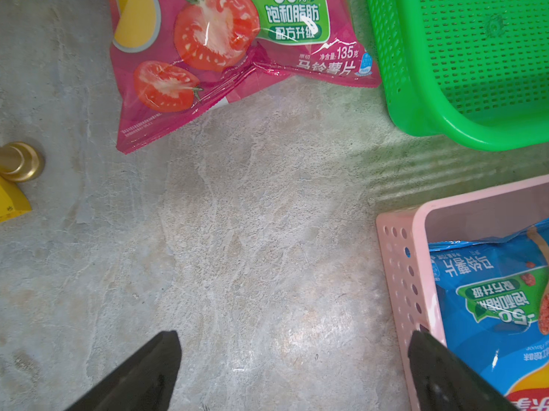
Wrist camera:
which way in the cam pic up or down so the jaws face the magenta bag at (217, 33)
Up.
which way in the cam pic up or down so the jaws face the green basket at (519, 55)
Up.
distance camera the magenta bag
15.3 centimetres.
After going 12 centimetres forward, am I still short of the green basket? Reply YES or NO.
YES.
